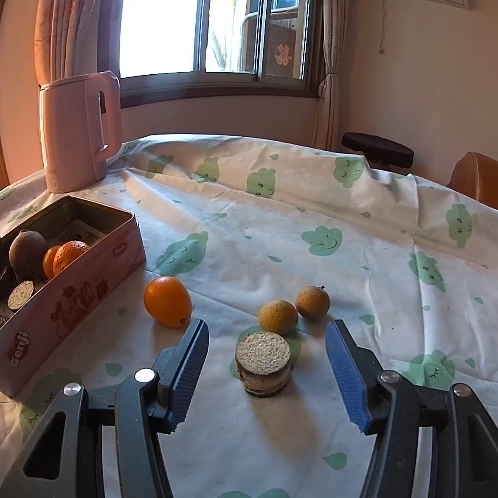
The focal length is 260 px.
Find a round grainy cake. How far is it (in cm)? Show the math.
Location: (263, 354)
Opposite edges: (236, 364), (290, 363)
Size in pixels = √((290 - 236)² + (364 - 363)²) = 54 px
Real size ≈ 2.9 cm
Depth = focal length · real size / size in pixels = 260 · 2.9 / 54 = 14.0 cm
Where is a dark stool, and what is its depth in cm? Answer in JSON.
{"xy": [384, 153], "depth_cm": 165.5}
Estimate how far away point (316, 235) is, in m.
0.292
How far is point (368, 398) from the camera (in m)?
0.067
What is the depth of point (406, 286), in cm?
22.6
